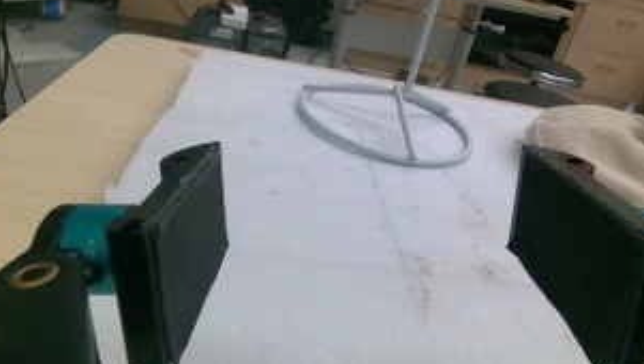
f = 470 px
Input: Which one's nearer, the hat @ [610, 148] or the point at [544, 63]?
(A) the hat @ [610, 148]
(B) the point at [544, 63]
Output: (A) the hat @ [610, 148]
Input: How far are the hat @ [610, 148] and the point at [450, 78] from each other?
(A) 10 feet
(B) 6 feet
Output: (B) 6 feet
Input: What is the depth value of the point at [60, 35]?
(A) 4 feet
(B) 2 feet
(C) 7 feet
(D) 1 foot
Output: (C) 7 feet
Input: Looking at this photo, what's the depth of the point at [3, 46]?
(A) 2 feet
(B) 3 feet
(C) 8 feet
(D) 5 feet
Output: (B) 3 feet
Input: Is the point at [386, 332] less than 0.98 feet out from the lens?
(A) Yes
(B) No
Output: (A) Yes
